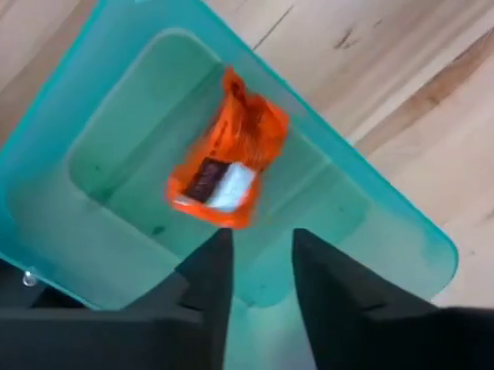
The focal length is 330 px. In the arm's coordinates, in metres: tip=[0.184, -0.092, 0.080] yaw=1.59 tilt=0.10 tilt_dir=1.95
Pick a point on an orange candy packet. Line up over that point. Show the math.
Orange candy packet: at (214, 188)
Going straight down, the gripper lands at: (245, 190)
Error right in the image: about -0.015 m
Error up in the image: about 0.002 m
Image right, in the arm's axes = (cos(yaw), sin(yaw)) = (cos(1.59), sin(1.59)) = (-0.019, 1.000)
Image up, in the arm's axes = (-sin(yaw), cos(yaw)) = (-1.000, -0.019)
Move = error right * image right + error up * image up = -0.015 * (-0.019, 1.000) + 0.002 * (-1.000, -0.019) = (-0.002, -0.015) m
New position = tip + move = (0.184, -0.092) + (-0.002, -0.015) = (0.182, -0.107) m
Distance to move = sqrt((-0.002)^2 + (-0.015)^2) = 0.015 m
Already lined up (within 0.02 m)? 0.015 < 0.02, so yes
